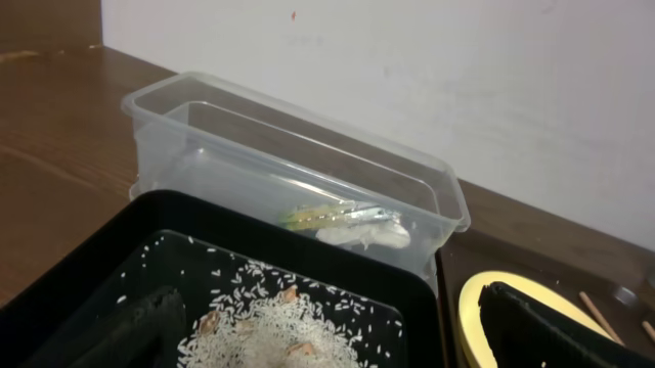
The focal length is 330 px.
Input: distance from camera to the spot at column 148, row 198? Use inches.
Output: about 10.9 inches
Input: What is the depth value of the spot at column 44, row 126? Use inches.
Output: about 14.8 inches
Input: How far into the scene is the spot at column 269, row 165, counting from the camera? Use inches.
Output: about 10.8 inches
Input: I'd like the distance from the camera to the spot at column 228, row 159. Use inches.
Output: about 11.2 inches
